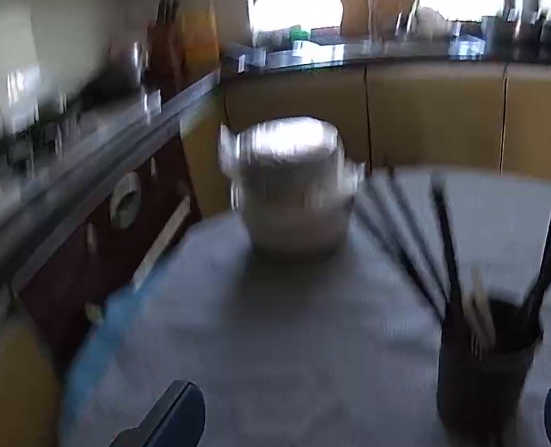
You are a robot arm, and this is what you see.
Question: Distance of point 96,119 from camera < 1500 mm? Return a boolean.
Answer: true

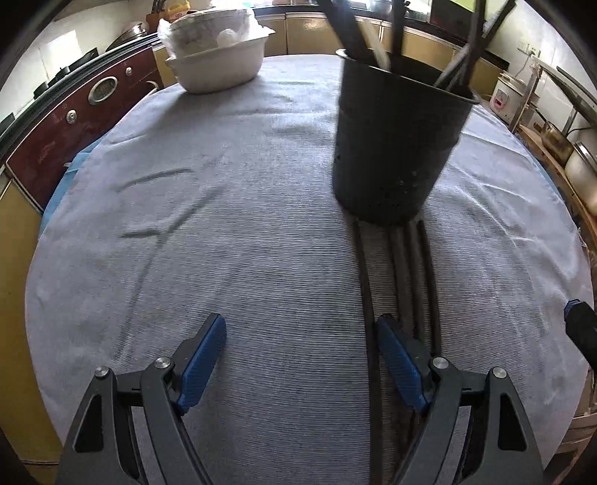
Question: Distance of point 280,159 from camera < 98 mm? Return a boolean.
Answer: false

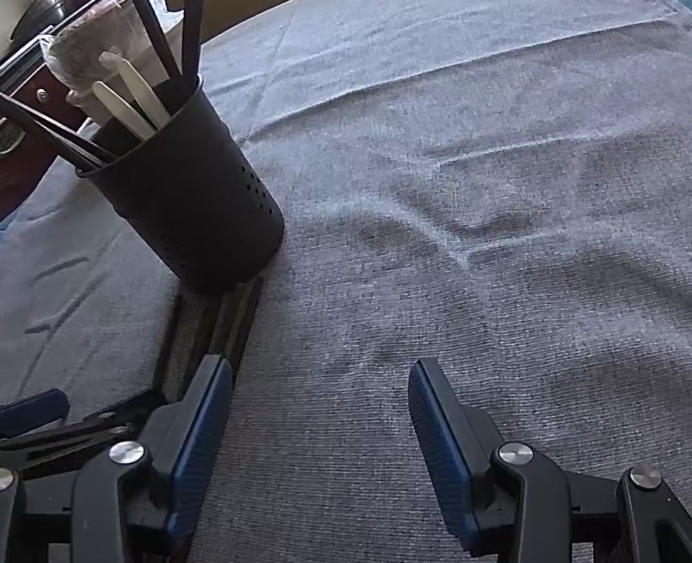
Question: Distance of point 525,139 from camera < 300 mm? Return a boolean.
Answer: true

